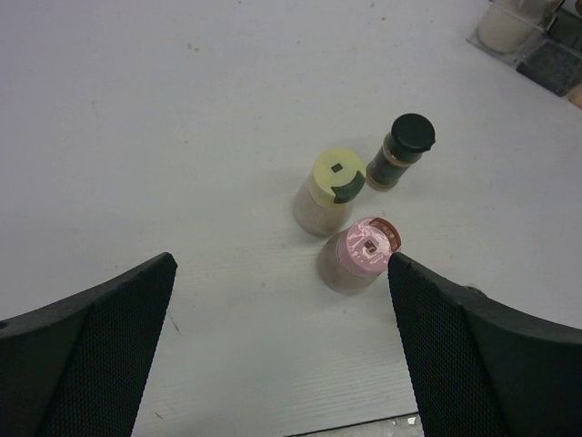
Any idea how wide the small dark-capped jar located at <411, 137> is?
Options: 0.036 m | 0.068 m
0.036 m
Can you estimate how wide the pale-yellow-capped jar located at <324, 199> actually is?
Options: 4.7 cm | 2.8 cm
4.7 cm
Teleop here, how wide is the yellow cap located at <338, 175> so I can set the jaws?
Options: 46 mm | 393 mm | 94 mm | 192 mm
46 mm
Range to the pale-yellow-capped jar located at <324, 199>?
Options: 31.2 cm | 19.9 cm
31.2 cm
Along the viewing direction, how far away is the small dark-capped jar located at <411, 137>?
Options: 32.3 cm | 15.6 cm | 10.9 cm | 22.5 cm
32.3 cm
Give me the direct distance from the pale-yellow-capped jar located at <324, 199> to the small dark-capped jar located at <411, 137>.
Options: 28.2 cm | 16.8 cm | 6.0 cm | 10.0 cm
10.0 cm
